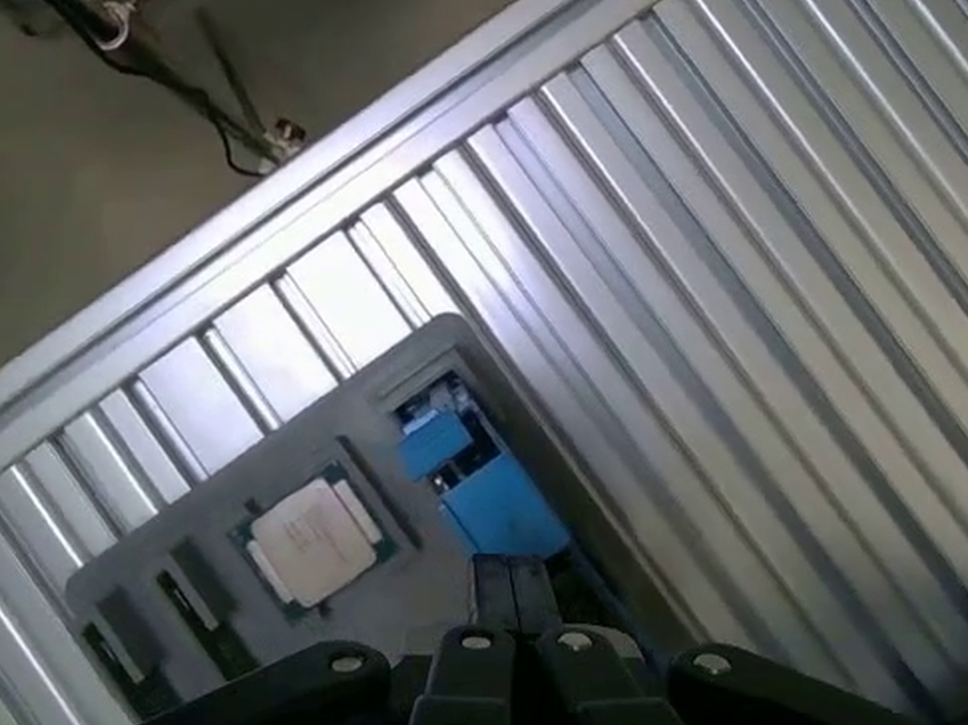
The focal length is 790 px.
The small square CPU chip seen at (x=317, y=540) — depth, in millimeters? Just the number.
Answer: 313
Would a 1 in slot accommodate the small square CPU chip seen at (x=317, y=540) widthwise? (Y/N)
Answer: N
